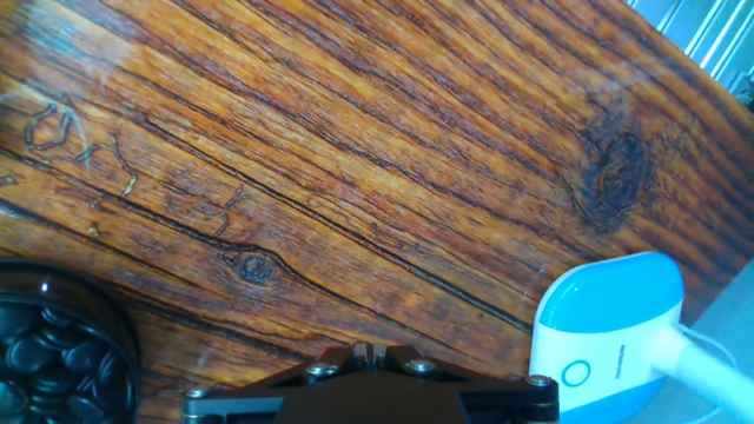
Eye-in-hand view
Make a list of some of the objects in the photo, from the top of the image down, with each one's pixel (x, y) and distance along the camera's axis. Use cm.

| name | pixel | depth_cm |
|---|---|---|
| black pebble | [58, 318] | 26.3 |
| black pebble | [15, 319] | 25.7 |
| blue and white lamp | [608, 332] | 44.9 |
| black pebble | [64, 338] | 26.9 |
| black round bowl | [70, 352] | 27.3 |
| black pebble | [27, 355] | 26.6 |
| black pebble | [85, 358] | 27.6 |
| black pebble | [112, 368] | 28.0 |
| black pebble | [59, 378] | 27.4 |
| black pebble | [113, 397] | 28.3 |
| black pebble | [46, 398] | 27.4 |
| black pebble | [13, 401] | 27.0 |

